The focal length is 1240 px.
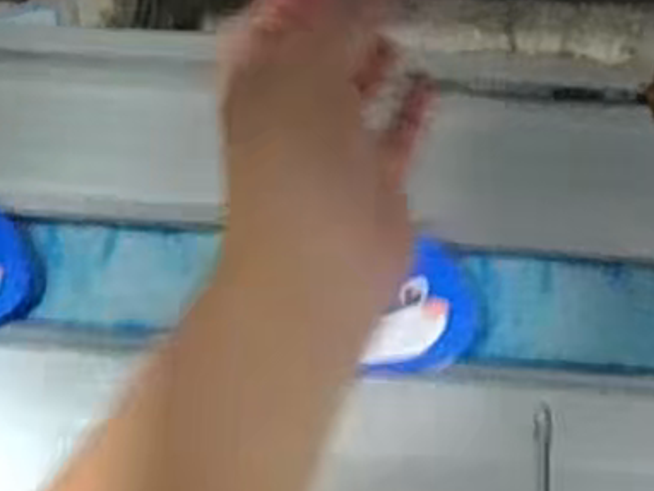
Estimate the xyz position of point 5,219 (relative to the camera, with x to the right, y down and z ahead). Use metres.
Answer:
(-0.145, -0.012, 0.563)

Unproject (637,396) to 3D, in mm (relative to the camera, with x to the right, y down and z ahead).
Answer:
(131, 63, 522)

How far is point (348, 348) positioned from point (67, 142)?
257 mm

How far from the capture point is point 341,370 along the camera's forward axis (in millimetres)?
377

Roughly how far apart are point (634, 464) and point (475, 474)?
66 millimetres

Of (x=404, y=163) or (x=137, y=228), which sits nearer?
(x=404, y=163)

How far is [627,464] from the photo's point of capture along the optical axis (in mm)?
511

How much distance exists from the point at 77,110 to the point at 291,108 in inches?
10.03

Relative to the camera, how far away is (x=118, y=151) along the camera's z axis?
0.586 meters

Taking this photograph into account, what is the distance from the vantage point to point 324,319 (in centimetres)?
37.2

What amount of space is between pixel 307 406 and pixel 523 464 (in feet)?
0.556

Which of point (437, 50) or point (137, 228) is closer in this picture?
point (137, 228)

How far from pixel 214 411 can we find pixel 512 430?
193 mm

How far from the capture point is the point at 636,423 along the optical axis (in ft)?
1.696

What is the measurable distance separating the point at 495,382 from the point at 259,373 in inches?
7.36

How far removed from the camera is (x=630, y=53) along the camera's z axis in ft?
2.474

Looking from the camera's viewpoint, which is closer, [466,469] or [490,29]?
[466,469]

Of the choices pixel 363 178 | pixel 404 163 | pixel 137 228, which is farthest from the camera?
pixel 137 228

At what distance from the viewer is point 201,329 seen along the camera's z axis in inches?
14.24

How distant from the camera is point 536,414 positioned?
1.708ft

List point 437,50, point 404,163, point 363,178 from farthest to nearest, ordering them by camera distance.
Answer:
1. point 437,50
2. point 404,163
3. point 363,178

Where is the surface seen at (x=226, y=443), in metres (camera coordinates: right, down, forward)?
(-0.029, 0.057, 0.362)

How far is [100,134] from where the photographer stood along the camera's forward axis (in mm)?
590
